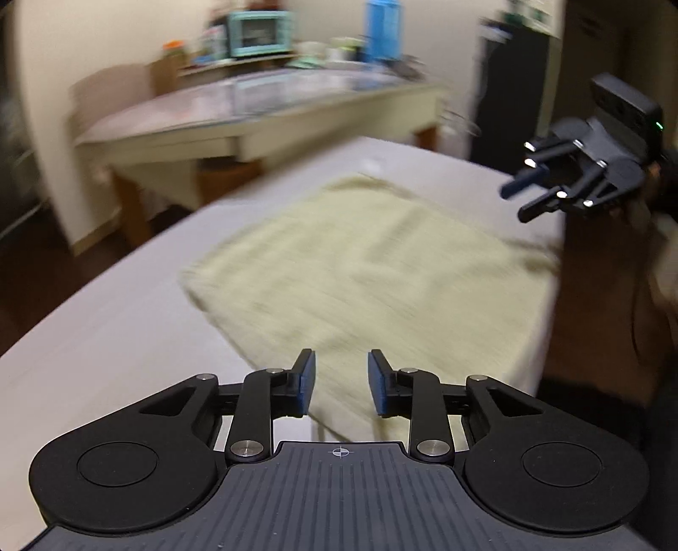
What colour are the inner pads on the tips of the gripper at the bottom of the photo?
The inner pads on the gripper's tips are blue.

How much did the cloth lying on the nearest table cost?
Can't tell from the photo

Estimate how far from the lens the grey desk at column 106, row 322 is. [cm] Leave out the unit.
22.9

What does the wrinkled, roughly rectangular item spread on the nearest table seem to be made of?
Fabric

